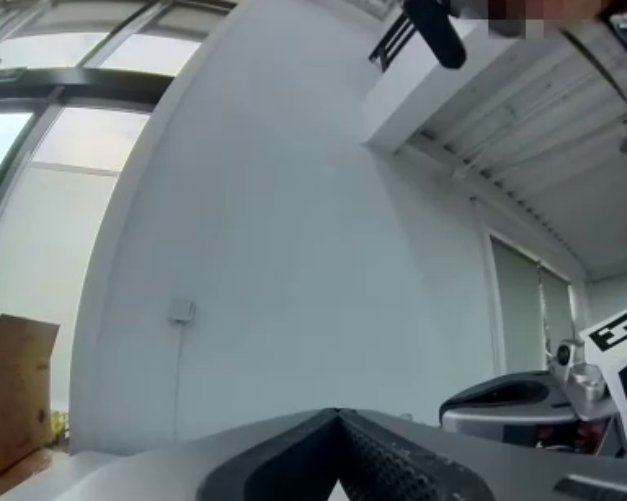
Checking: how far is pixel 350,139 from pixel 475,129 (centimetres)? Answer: 92.5 centimetres
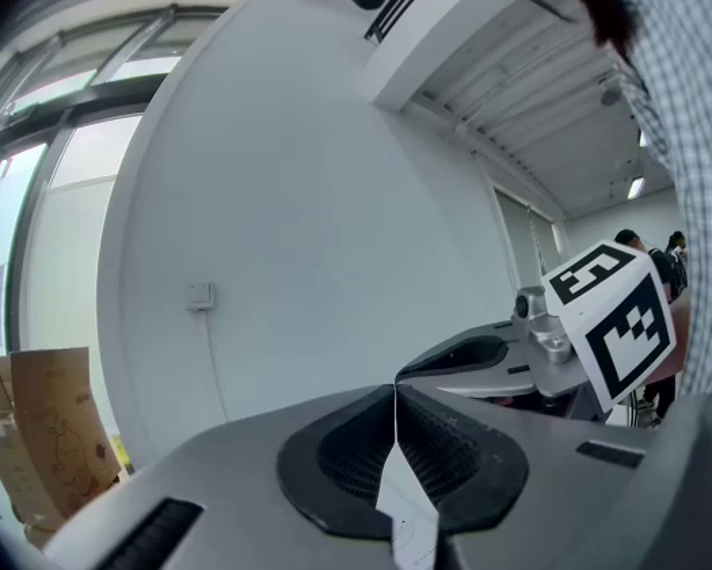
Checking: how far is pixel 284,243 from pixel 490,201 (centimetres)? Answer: 164.7 centimetres
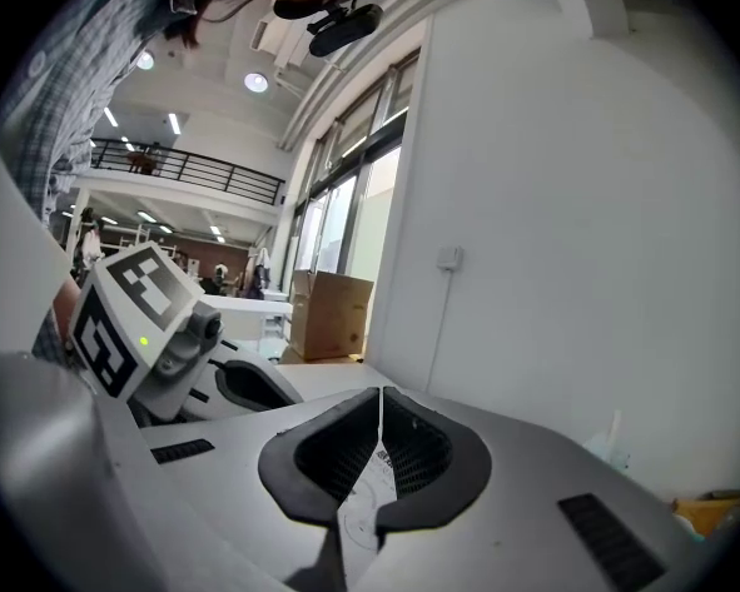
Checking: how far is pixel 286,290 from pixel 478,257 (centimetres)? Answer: 341.0 centimetres
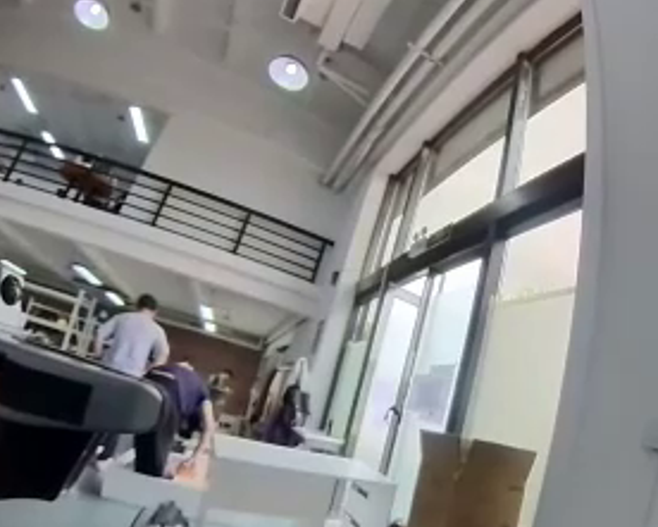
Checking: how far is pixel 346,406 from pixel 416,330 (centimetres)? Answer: 138.1 centimetres
